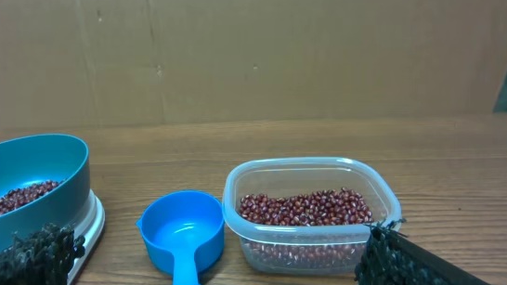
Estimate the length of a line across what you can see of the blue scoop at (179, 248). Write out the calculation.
Real span: about 7.4 cm
Edge pixels: (151, 259), (223, 232)
Span in pixels = sqrt((223 - 151)^2 + (259 - 232)^2) = 77 px
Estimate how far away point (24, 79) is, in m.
0.623
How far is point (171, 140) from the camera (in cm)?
57.1
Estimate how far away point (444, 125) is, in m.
0.547
